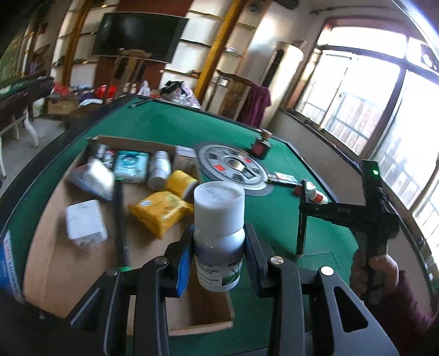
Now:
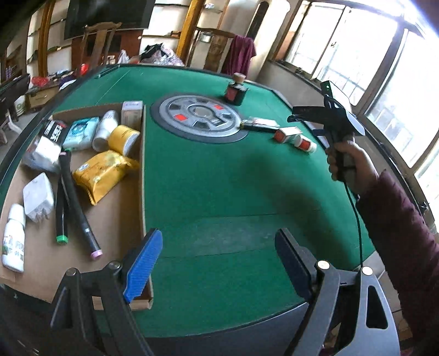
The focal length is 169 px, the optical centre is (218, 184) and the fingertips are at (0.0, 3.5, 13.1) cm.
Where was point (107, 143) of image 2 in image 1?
[165, 184]
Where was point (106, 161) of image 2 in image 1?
[169, 202]
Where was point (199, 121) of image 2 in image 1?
[236, 173]
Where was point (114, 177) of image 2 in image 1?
[175, 217]
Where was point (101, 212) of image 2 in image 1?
[162, 246]
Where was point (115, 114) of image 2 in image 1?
[167, 155]
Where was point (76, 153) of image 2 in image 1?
[128, 185]
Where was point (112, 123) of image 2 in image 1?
[167, 164]
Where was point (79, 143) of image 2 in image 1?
[132, 176]
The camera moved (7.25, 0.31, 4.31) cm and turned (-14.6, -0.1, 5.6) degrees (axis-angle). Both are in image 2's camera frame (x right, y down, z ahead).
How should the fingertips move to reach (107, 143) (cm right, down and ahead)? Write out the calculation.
Same point in image 1: (165, 184)
Lens distortion: too large to triangulate
Estimated depth ≈ 19.3 cm
Right of the camera ≈ -15.6 cm
Down from the camera ≈ -5.7 cm
From the fingertips = (right, down, depth) - fingertips = (-15.6, -5.7, 19.3) - (0.0, 3.5, 13.1) = (-15.6, -9.2, 6.2) cm
If I closed now, would that point be between the fingertips? no
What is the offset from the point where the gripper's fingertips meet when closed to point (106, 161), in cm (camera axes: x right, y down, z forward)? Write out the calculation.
Same point in image 1: (169, 202)
Lens distortion: too large to triangulate
Estimated depth ≈ 16.9 cm
Right of the camera ≈ -13.5 cm
Down from the camera ≈ -2.7 cm
From the fingertips = (right, down, depth) - fingertips = (-13.5, -2.7, 16.9) - (0.0, 3.5, 13.1) = (-13.5, -6.2, 3.8) cm
If I closed now, would that point be between the fingertips? no
